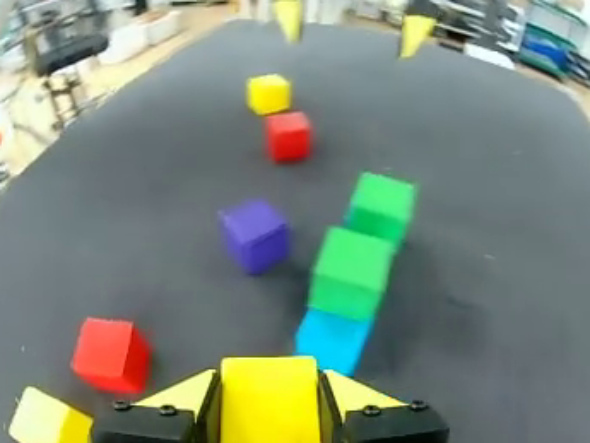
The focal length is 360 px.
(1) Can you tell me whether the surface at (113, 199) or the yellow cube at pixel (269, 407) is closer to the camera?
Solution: Looks like the yellow cube at pixel (269, 407).
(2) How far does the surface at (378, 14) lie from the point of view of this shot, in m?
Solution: 3.408 m from the camera.
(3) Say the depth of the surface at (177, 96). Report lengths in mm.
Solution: 394 mm, roughly.
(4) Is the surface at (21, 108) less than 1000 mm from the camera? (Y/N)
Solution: N
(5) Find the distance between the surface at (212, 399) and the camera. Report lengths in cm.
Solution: Its depth is about 8.6 cm.
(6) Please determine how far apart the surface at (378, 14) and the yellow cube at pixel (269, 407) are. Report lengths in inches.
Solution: They're about 163.4 in apart.
